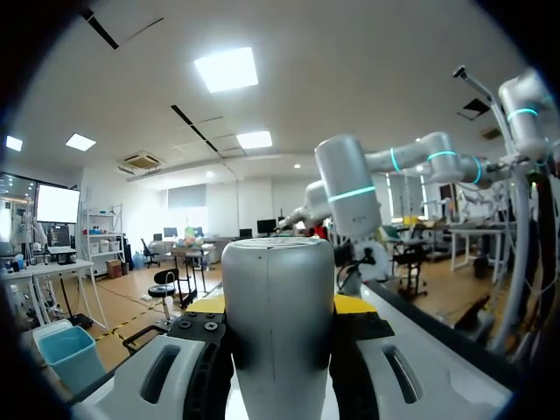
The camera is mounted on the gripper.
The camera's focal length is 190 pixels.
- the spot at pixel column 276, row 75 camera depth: 1.64 metres.
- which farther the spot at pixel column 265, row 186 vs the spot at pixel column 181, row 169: The spot at pixel column 265, row 186.
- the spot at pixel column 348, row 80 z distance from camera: 1.70 metres.
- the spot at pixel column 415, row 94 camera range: 1.67 metres.
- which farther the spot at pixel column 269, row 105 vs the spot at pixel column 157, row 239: The spot at pixel column 157, row 239.
